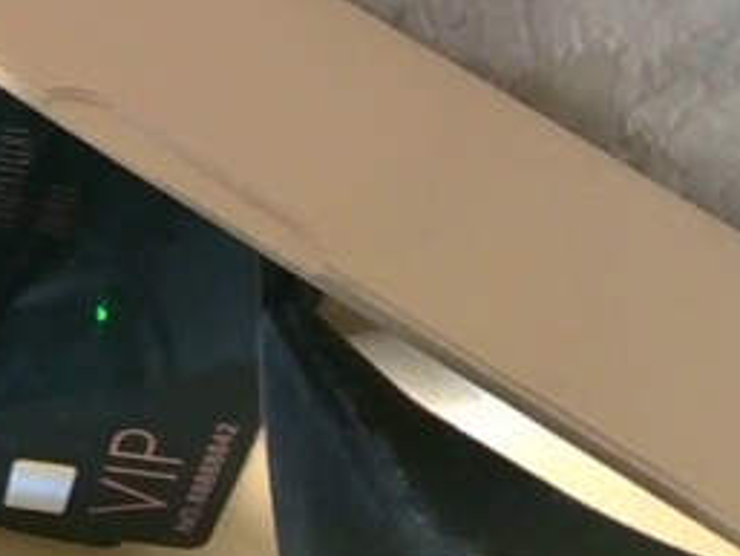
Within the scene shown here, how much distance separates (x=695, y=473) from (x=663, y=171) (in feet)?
0.126

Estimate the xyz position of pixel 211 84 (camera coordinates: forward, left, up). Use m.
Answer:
(0.108, 0.014, 0.017)

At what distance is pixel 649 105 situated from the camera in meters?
0.130

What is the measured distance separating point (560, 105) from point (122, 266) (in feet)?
0.172

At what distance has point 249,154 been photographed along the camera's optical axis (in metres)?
0.104

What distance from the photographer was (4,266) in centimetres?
14.1

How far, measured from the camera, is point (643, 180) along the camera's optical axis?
12.9 cm

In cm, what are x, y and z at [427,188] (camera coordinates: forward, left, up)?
(11.2, -0.4, 0.8)

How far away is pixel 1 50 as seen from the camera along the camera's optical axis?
0.099m

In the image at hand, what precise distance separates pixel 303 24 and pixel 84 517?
9.0cm

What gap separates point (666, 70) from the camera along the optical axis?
0.127 metres

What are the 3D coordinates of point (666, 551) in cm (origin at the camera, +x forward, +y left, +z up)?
(8.4, -1.8, -1.7)

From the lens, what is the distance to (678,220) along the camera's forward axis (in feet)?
0.417

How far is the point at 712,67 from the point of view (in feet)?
0.410

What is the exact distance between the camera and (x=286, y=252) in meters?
0.099
